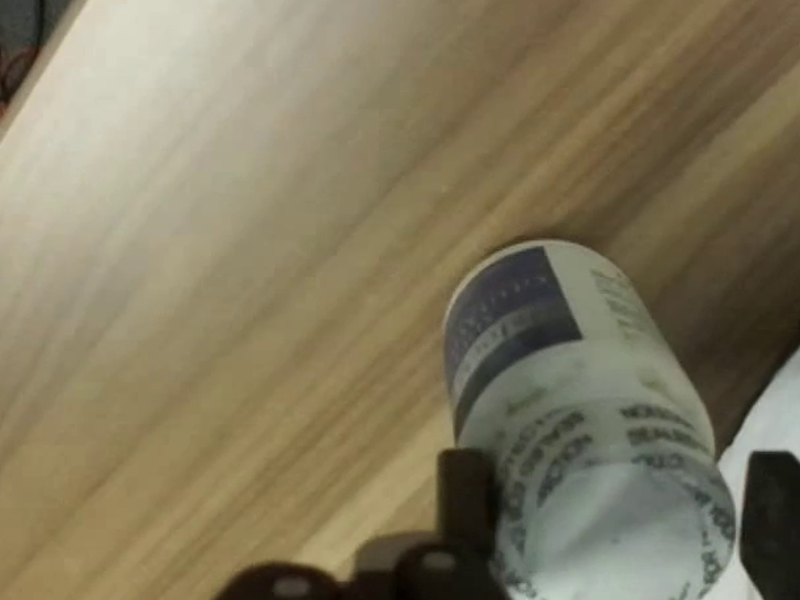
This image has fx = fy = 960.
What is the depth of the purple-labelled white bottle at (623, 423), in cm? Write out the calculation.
Real size ~ 3.6 cm
Endpoints: (495, 464), (700, 399)
Size in the image = sqrt((700 - 495)**2 + (464 - 399)**2) = 215 px
Distance from the camera = focal length * real size / size in the image = 960 * 3.6 / 215 = 16.1 cm
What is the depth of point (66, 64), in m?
0.21
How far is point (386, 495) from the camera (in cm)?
25.4
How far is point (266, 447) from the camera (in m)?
0.25
